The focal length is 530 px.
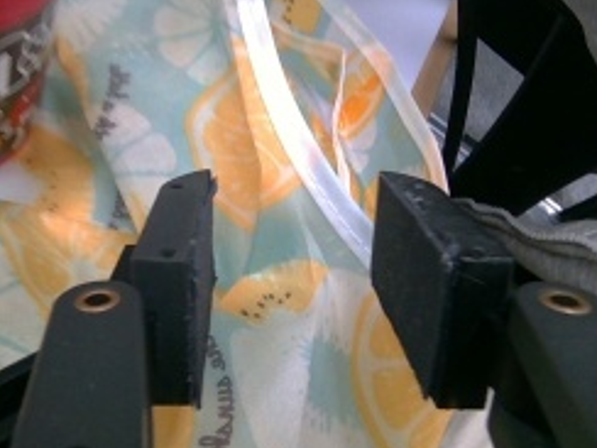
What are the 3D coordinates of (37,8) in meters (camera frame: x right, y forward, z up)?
(-0.051, 0.098, 0.042)

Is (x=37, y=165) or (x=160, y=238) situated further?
(x=37, y=165)

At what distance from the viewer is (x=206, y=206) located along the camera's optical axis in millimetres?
95

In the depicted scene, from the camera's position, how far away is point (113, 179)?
154 mm

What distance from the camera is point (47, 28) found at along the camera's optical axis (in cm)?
11.0

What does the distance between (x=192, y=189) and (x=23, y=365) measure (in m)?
0.042

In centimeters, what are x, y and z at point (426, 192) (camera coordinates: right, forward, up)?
(2.3, 10.0, 0.6)

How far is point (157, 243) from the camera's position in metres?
0.079

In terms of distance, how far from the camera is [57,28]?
0.150 metres

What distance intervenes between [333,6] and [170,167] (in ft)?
0.323

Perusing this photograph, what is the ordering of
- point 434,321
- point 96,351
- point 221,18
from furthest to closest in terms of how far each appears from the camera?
1. point 221,18
2. point 434,321
3. point 96,351

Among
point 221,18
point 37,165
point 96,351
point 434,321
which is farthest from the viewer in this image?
point 221,18

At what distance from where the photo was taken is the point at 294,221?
0.490ft

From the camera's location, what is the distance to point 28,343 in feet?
0.331

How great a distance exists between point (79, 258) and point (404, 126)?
0.123m

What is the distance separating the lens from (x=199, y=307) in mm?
82

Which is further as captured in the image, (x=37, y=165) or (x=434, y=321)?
(x=37, y=165)

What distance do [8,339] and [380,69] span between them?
0.156 m

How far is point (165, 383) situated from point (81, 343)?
0.020 m

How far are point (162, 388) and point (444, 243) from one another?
0.047 meters

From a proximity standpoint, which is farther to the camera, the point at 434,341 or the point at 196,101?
the point at 196,101

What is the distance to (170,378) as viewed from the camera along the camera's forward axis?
3.12 inches

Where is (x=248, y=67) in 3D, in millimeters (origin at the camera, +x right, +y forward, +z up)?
(-16, 162, 48)
